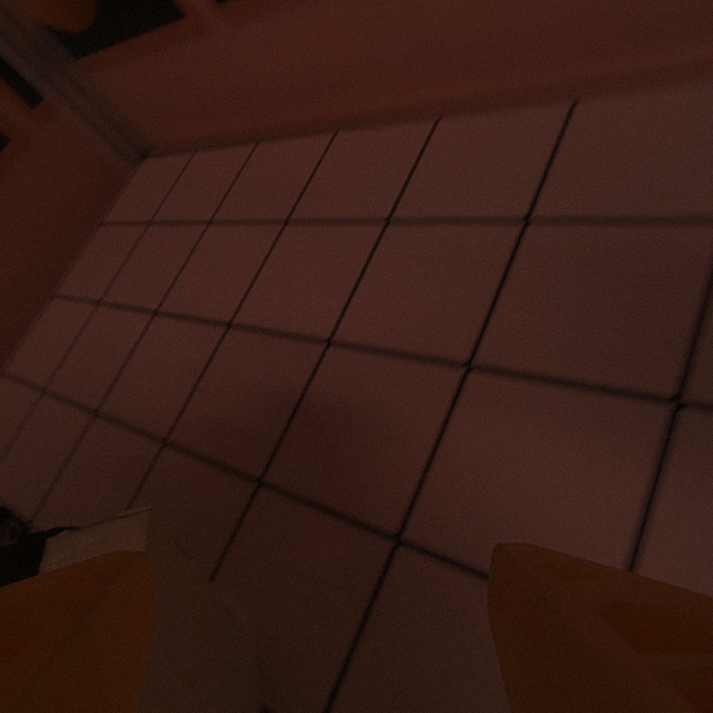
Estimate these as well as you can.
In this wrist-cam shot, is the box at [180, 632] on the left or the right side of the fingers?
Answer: To reach the box at [180, 632], the hand has to go left.
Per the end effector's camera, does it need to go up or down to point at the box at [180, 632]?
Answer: To face the box at [180, 632] head-on, the arm should shift in its camera frame down.
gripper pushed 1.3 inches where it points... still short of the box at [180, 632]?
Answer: Yep
